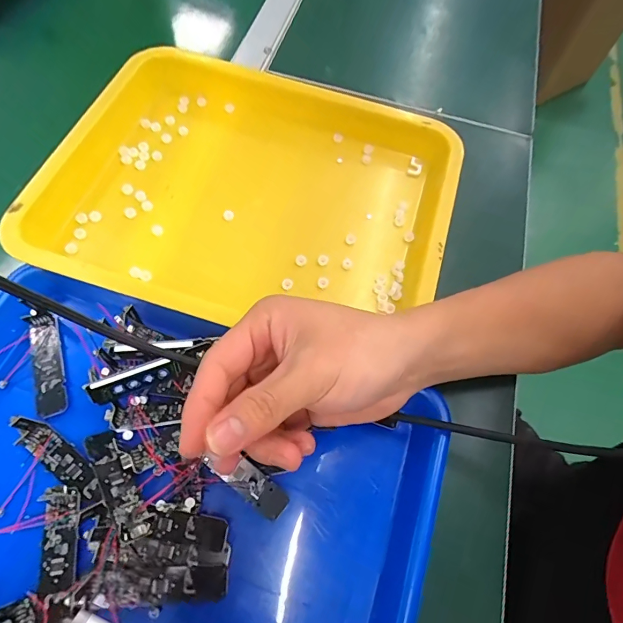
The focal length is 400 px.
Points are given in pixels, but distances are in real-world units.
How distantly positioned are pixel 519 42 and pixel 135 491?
83.4cm

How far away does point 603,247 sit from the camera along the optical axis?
6.784 feet

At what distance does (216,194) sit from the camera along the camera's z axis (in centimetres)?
36.8

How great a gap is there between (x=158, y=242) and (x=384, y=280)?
7.55 inches

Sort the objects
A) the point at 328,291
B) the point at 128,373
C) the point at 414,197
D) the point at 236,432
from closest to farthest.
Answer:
the point at 236,432, the point at 128,373, the point at 328,291, the point at 414,197

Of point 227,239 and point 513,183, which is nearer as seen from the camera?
point 227,239

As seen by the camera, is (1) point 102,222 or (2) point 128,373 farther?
(1) point 102,222

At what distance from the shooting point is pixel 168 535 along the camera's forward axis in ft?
0.774

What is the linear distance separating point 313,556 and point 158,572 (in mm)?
92

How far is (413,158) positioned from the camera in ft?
1.301

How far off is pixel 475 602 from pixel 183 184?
41.9 centimetres

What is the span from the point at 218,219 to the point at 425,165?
0.203 meters

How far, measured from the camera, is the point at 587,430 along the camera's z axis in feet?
1.787

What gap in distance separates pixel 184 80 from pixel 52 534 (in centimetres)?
39.8

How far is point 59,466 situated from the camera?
258 mm

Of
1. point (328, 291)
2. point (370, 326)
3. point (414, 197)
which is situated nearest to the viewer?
point (370, 326)

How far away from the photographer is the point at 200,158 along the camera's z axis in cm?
38.5

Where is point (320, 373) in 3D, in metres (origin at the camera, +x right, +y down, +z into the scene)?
(0.004, 0.029, 0.183)

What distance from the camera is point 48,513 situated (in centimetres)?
24.1

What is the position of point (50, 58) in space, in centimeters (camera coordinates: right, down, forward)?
(-37.9, -36.7, 60.6)

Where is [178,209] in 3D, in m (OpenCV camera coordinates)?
(-0.116, -0.089, 0.357)

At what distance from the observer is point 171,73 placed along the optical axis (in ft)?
1.320

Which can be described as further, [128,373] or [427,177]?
[427,177]
